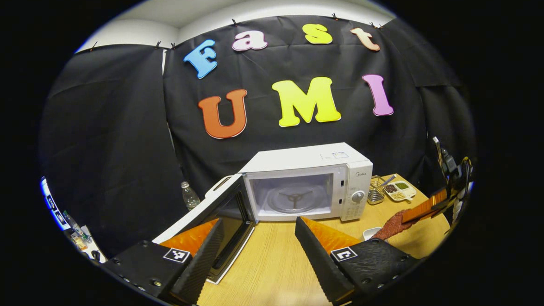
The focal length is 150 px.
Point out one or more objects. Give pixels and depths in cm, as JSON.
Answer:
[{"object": "plastic bottle", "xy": [190, 196], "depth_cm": 45.2}, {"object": "white microwave oven", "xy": [308, 183], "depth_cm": 60.7}, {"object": "wooden table", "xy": [273, 259], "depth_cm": 30.5}]

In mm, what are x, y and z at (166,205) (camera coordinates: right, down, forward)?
(-655, 379, 702)

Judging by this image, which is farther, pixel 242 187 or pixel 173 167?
pixel 173 167

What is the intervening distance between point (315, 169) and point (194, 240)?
0.346 metres

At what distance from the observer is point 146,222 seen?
56.8 centimetres

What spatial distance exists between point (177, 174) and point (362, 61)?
138.7cm

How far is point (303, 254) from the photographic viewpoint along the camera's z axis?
1.020 feet

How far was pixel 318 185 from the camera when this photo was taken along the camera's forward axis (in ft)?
1.943

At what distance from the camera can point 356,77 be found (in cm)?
63.4

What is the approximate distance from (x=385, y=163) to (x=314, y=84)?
0.666 metres

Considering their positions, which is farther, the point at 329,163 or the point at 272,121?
the point at 272,121

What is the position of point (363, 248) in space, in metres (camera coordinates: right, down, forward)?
(0.063, 0.071, 0.064)

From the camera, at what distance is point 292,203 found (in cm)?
52.1

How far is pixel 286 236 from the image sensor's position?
0.397 meters

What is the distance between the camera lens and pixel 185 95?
0.717m

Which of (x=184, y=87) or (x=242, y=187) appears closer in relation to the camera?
(x=242, y=187)

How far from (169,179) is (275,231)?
71.4cm

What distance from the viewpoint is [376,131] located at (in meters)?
0.675
